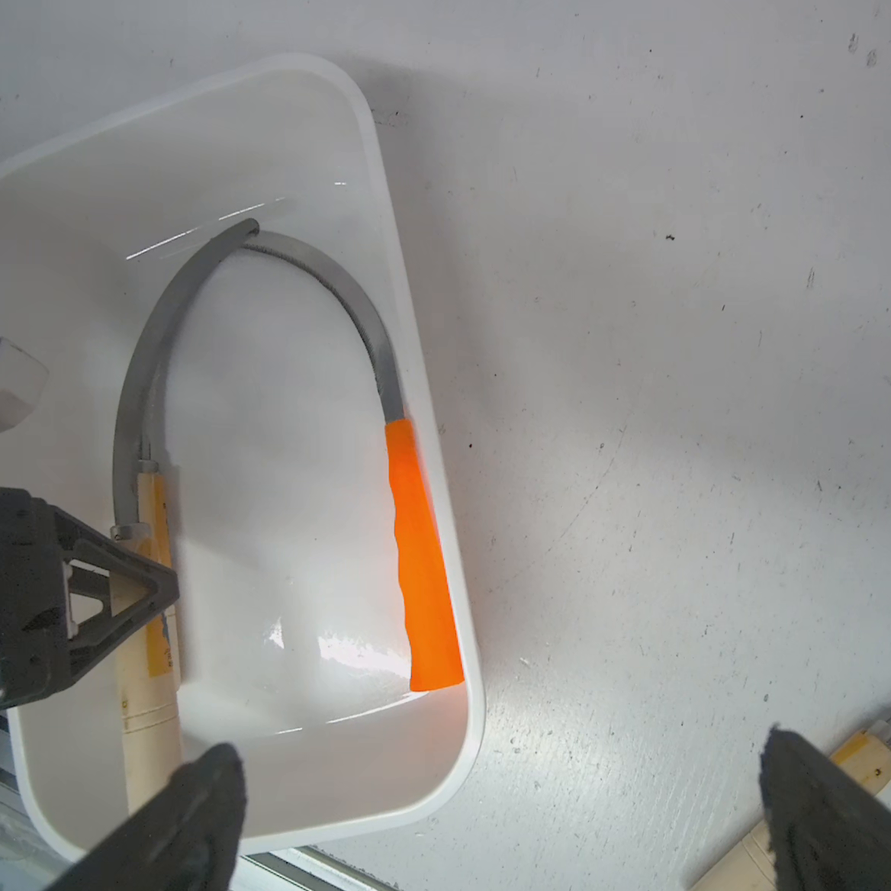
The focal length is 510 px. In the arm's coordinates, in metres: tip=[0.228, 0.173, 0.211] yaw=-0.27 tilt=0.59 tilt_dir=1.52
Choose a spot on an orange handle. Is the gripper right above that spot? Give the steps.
Orange handle: at (419, 565)
Going straight down, the gripper lands at: (512, 606)
Error right in the image ~ -0.051 m
Error up in the image ~ 0.021 m
Image right, in the arm's axes = (cos(yaw), sin(yaw)) = (cos(-0.27), sin(-0.27)) = (0.964, -0.267)
Image up, in the arm's axes = (-sin(yaw), cos(yaw)) = (0.267, 0.964)
Move = error right * image right + error up * image up = -0.051 * (0.964, -0.267) + 0.021 * (0.267, 0.964) = (-0.044, 0.034) m
Target = tip + move = (0.228, 0.173) + (-0.044, 0.034) = (0.184, 0.207) m
Length of the move = sqrt((-0.044)**2 + 0.034**2) = 0.056 m
Lined up (within 0.02 m)? 0.056 >= 0.02, so no
